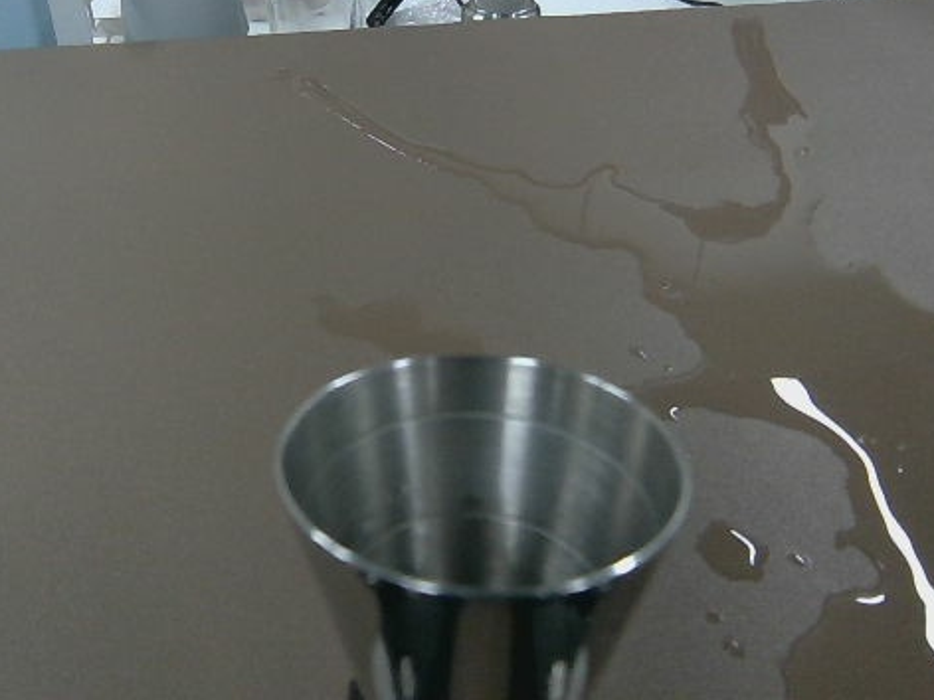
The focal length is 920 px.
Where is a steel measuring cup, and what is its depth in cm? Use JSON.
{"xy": [483, 544], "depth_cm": 20.5}
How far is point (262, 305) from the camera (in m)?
0.32
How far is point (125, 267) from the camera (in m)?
0.33
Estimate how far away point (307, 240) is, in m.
0.34
